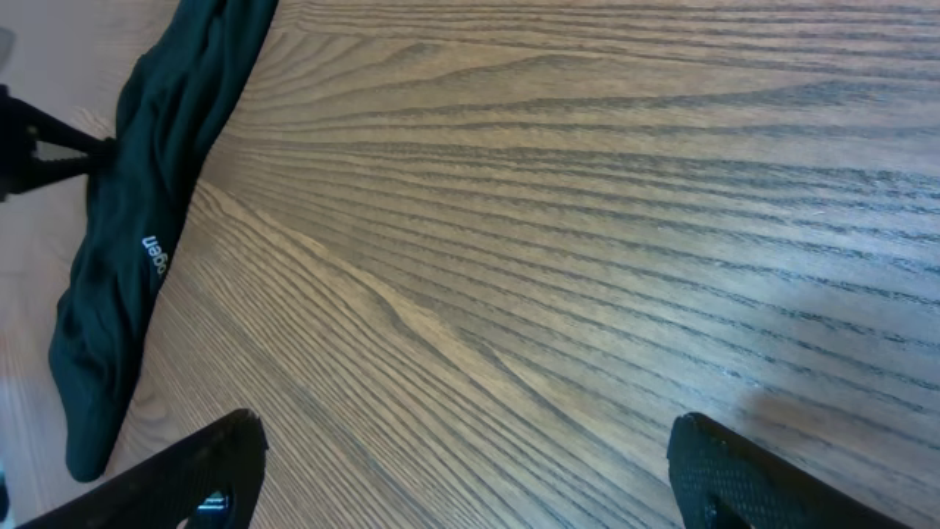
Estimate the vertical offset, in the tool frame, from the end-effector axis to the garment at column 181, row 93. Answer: Up: 3.8cm.
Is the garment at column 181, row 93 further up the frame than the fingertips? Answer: Yes.
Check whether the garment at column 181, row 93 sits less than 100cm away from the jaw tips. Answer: Yes.
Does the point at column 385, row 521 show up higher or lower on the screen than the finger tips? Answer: Lower.
